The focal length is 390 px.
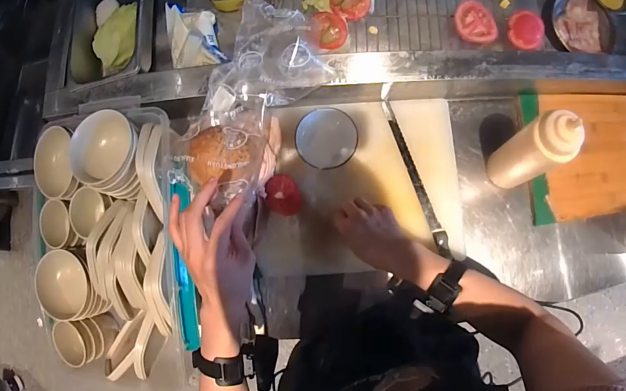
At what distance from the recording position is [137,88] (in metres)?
0.578

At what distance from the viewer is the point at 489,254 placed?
1.942 feet

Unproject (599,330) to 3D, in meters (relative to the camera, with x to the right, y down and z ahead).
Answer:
(1.096, 0.593, 1.186)

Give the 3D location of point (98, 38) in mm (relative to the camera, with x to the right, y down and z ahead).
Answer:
(-425, -272, 617)

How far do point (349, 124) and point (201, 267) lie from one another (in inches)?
13.53

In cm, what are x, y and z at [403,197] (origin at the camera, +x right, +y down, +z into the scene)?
(14.3, 0.3, 60.9)

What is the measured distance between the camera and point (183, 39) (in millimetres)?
611

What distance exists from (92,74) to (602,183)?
97.9 cm

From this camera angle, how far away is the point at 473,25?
54.7cm

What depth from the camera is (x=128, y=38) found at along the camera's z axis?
600 millimetres

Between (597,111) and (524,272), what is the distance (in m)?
0.346

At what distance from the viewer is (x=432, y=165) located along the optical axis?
616 mm

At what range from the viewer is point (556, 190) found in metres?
0.574

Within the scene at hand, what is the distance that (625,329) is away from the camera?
1.166 m

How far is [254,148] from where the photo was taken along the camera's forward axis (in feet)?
1.803
